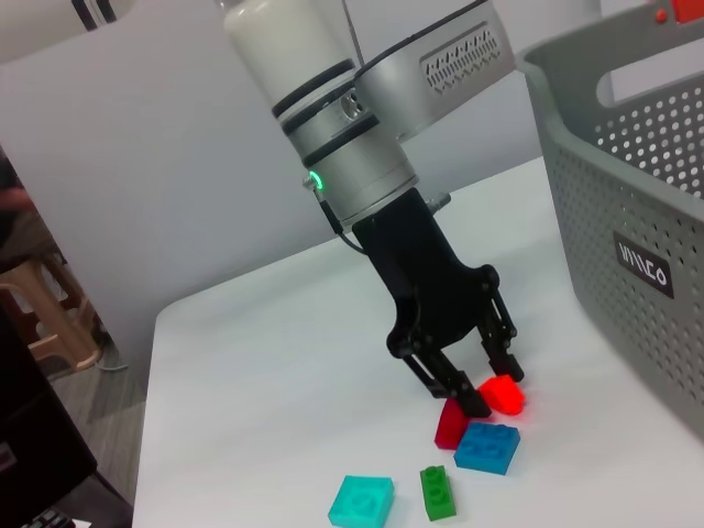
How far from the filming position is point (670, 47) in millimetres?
492

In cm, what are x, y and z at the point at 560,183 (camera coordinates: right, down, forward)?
(13.4, -5.6, 44.8)

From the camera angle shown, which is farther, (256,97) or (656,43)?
(256,97)

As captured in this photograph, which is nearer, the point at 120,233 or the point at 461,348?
the point at 461,348

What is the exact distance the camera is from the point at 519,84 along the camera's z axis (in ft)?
2.658

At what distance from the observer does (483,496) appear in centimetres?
38.9

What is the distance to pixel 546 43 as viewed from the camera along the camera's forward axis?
47.3 centimetres

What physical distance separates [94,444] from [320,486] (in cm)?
143.4

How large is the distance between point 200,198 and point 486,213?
32.1 centimetres

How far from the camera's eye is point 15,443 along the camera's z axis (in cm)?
65.5

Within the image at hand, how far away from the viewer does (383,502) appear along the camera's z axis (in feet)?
1.306

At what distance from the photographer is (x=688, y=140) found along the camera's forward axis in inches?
20.52

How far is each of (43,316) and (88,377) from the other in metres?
0.224

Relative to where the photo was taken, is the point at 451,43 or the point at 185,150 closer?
the point at 451,43

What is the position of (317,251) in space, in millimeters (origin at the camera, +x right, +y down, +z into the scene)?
(-49, -17, 772)

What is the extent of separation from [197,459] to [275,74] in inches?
11.54

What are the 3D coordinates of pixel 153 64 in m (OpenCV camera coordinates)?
(-0.215, -0.211, 0.702)

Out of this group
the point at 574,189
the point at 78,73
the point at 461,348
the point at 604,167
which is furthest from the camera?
the point at 78,73

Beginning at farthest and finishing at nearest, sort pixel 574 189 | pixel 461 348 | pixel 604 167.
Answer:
pixel 461 348
pixel 574 189
pixel 604 167

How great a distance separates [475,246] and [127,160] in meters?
0.386

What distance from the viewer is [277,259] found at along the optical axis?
80.9cm

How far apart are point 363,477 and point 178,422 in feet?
0.670

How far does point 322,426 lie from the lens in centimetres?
49.1
